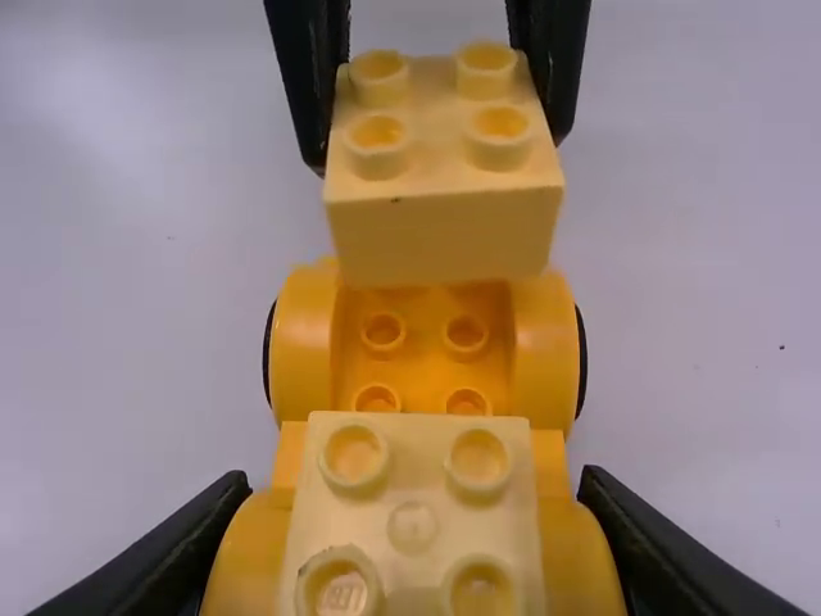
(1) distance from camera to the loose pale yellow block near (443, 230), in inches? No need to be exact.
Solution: 3
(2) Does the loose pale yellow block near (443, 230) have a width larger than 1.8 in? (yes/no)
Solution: No.
